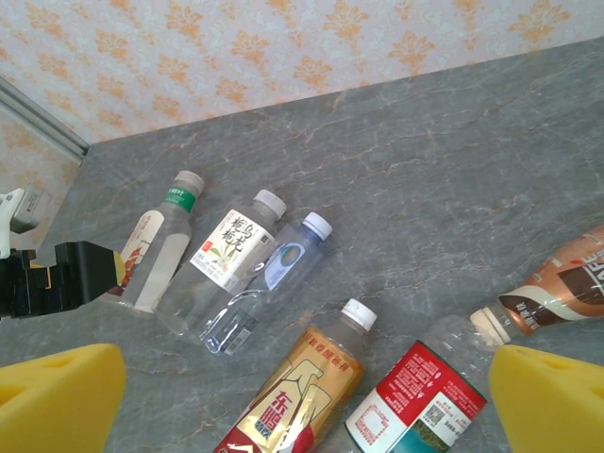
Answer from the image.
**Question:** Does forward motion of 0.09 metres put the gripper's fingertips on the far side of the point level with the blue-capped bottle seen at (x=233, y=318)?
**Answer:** no

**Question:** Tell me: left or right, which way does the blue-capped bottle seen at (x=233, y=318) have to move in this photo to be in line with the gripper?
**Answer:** right

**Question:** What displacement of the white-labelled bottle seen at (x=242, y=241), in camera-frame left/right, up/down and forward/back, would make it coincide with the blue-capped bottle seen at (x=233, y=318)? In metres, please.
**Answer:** left 0.00 metres, then down 0.08 metres, then back 0.05 metres

